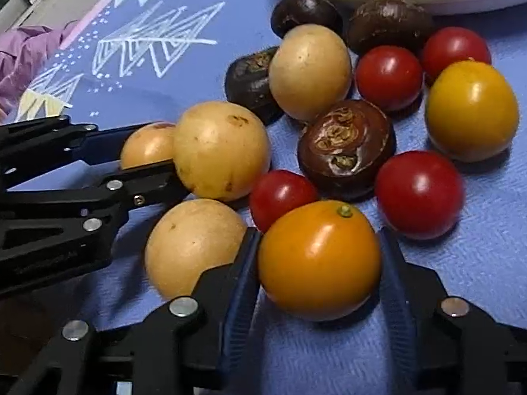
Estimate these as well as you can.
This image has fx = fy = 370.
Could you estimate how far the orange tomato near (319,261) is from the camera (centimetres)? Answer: Roughly 9.7 cm.
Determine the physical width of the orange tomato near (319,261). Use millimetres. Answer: Roughly 37 mm.
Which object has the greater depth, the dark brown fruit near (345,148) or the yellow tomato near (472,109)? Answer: The dark brown fruit.
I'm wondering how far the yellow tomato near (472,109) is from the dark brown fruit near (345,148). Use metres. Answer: Roughly 0.050 m.
